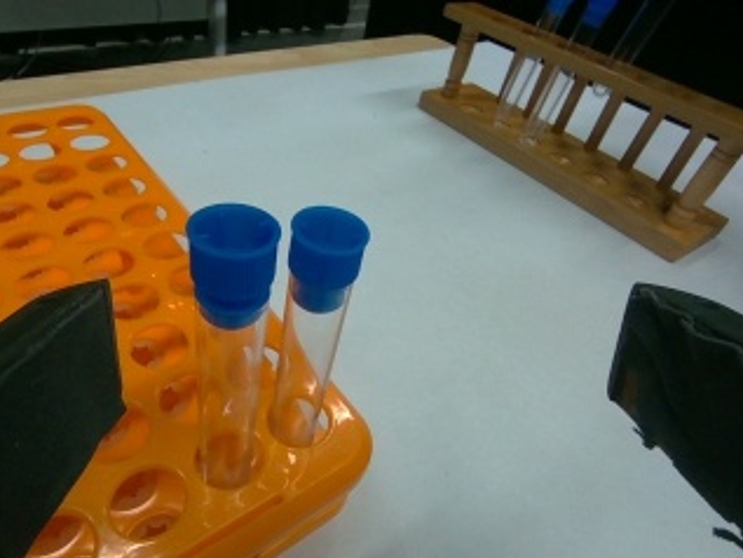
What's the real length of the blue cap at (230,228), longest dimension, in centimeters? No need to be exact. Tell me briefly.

Lengthwise, the blue cap at (230,228) comes in at around 2 centimeters.

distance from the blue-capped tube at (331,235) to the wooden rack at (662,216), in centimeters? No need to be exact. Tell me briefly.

From the blue-capped tube at (331,235) to the wooden rack at (662,216) it is 32 centimeters.

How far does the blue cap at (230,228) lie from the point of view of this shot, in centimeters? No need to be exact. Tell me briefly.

The blue cap at (230,228) has a depth from the camera of 9 centimeters.

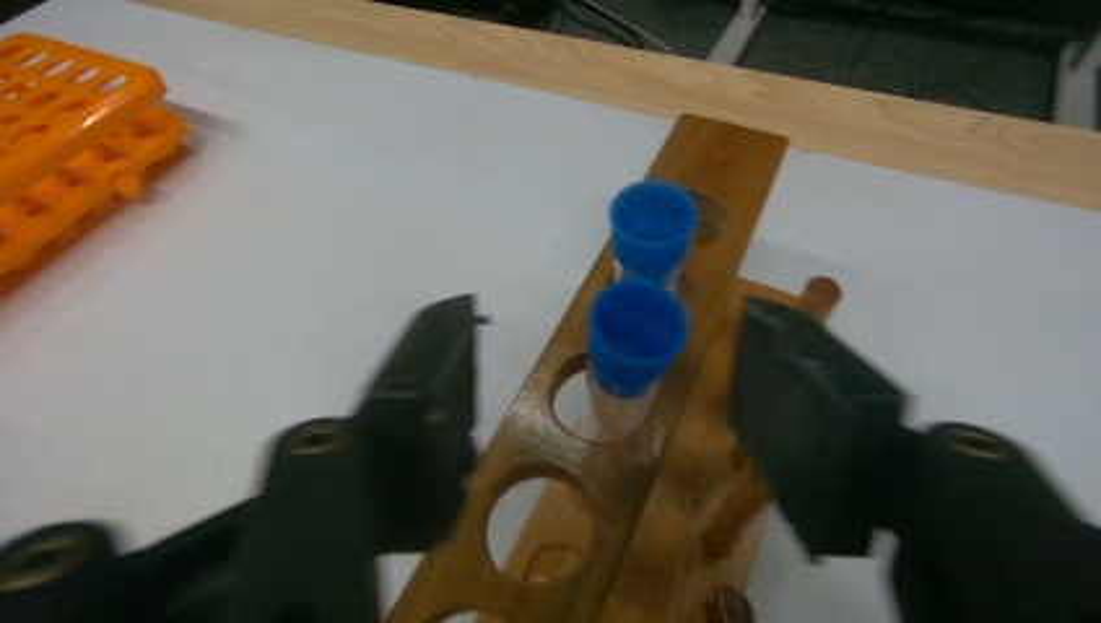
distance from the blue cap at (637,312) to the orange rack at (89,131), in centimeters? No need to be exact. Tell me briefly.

From the blue cap at (637,312) to the orange rack at (89,131) it is 31 centimeters.

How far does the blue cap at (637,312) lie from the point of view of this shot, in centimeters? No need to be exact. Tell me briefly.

The blue cap at (637,312) has a depth from the camera of 10 centimeters.

